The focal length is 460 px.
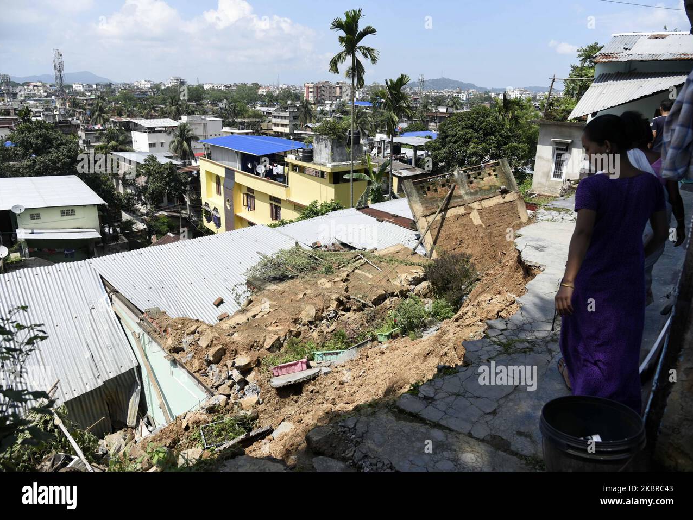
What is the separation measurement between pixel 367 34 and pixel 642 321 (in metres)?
20.4

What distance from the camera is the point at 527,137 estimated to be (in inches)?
1192

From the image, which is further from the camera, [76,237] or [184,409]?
[76,237]

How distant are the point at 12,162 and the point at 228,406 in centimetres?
3483

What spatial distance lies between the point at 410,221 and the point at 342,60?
1061cm

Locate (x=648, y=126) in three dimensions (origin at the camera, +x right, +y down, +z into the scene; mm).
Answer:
(2221, -984, 3383)

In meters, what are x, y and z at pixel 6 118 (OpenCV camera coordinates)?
(-41.86, -17.41, 56.85)

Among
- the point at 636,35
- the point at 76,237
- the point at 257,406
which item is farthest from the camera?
the point at 76,237

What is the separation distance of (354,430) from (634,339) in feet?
6.40

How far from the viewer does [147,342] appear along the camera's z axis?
823 centimetres

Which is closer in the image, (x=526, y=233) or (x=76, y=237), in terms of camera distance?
(x=526, y=233)

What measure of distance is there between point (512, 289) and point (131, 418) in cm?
695

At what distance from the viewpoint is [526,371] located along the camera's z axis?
4.01m

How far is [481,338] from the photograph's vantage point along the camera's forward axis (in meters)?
4.80

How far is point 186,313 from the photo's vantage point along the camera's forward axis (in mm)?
9305

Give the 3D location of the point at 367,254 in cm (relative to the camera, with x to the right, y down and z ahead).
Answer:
(50, -13, 1065)

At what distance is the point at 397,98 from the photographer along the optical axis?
2196cm

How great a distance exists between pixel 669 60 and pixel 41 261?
24.4 metres

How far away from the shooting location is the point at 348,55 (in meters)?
20.7

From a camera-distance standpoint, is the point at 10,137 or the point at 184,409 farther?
the point at 10,137

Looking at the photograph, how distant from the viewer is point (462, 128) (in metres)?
28.4

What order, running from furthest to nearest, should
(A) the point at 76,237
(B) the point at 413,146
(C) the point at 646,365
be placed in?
(B) the point at 413,146
(A) the point at 76,237
(C) the point at 646,365
